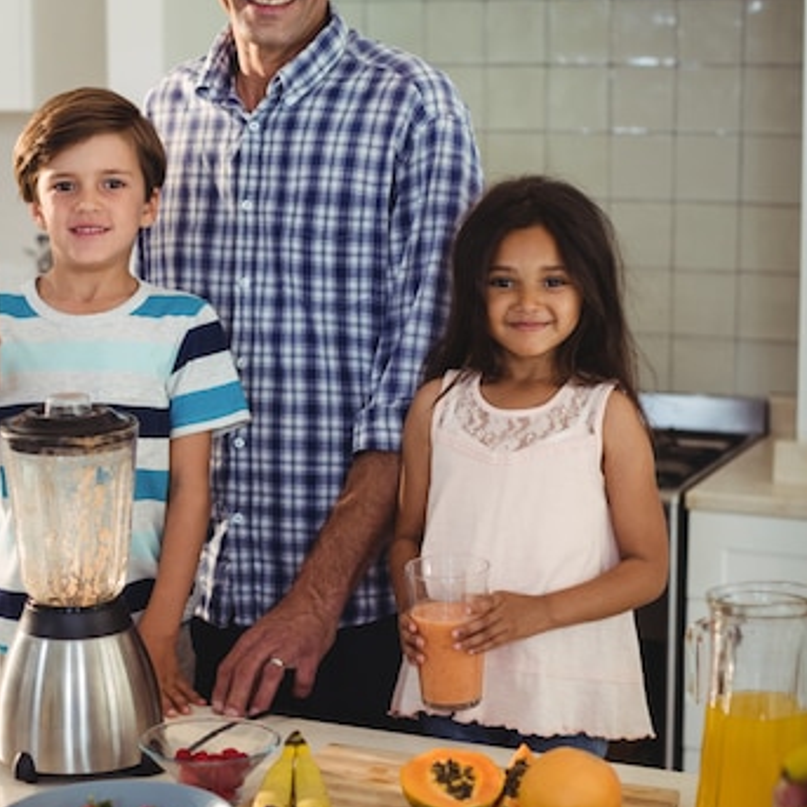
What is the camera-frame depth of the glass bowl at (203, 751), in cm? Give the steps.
Edge pixels: (155, 727), (259, 768)
Physical span parallel to the image plane ≈ 10.1 cm
Apparent span = √((259 - 155)² + (768 - 727)²) = 112 px
Focal length ≈ 1830 px
Depth = focal length · physical span / apparent span = 1830 · 10.1 / 112 = 165.0 cm
